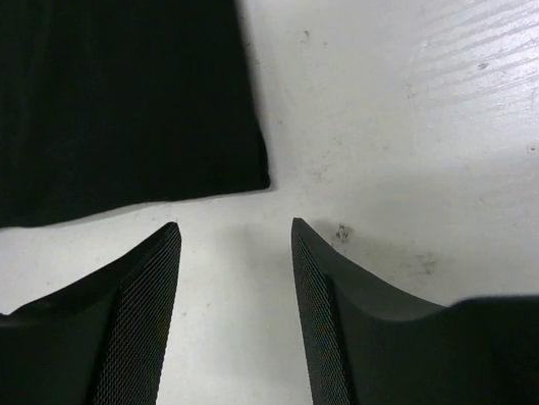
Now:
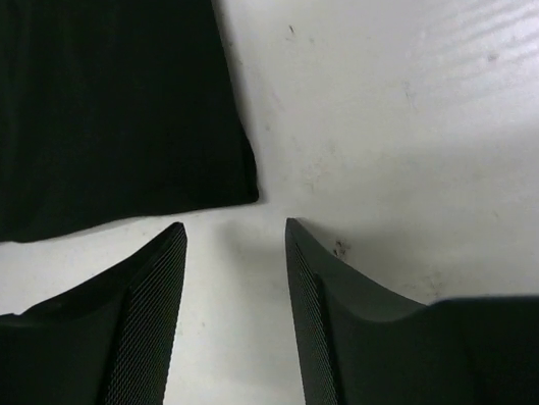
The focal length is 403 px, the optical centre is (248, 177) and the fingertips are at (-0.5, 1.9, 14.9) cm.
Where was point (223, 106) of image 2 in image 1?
[239, 101]
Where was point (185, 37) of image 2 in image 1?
[206, 35]
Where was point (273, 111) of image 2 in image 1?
[286, 107]
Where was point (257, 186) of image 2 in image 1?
[268, 174]
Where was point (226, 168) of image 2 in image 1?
[239, 157]
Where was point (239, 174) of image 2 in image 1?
[253, 162]
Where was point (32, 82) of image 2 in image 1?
[47, 72]
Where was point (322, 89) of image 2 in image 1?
[332, 88]
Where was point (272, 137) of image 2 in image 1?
[284, 130]
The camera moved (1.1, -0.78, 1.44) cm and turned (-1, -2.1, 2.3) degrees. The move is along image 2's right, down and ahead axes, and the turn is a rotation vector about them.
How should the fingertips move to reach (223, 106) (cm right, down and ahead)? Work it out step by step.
Same point in image 1: (239, 101)
Lens distortion: small
Corrected for the turn = (239, 101) rotated by (1, 2.1, -2.3) degrees = (251, 94)
Disparity in x = 251 − 223 = 28 px
Pixels from centre = 251 − 248 = 3 px
Depth = (focal length × move right − pixels from centre × move ahead) ÷ disparity = (403 × 1.1 − 3 × 1.44) ÷ 28 = (443.3 − 4.32) ÷ 28 = 438.98 ÷ 28 = 15.7 cm
Right of the camera = (x − centre x) × depth ÷ focal length = (223 − 248) × 15.7 ÷ 403 = -1.0 cm
Down from the camera = (y − centre y) × depth ÷ focal length = (106 − 177) × 15.7 ÷ 403 = -2.8 cm
From the fingertips = (right, down, depth) − fingertips = (-1.0, -2.8, 15.7) − (-0.5, 1.9, 14.9) = (-0.5, -4.7, 0.8) cm
Is that point where the fingertips would close? no
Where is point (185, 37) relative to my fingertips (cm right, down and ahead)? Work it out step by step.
Same point in image 1: (206, 35)
Lens distortion: small
Corrected for the turn = (206, 35) rotated by (1, 2.1, -2.3) degrees = (215, 29)
Disparity in x = 215 − 185 = 30 px
Pixels from centre = 215 − 248 = -33 px
Depth = (focal length × move right − pixels from centre × move ahead) ÷ disparity = (403 × 1.1 − (-33) × 1.44) ÷ 30 = (443.3 − (-47.52)) ÷ 30 = 490.82 ÷ 30 = 16.4 cm
Right of the camera = (x − centre x) × depth ÷ focal length = (185 − 248) × 16.4 ÷ 403 = -2.6 cm
Down from the camera = (y − centre y) × depth ÷ focal length = (37 − 177) × 16.4 ÷ 403 = -5.7 cm
From the fingertips = (right, down, depth) − fingertips = (-2.6, -5.7, 16.4) − (-0.5, 1.9, 14.9) = (-2.1, -7.6, 1.5) cm
Is that point where the fingertips would close? no
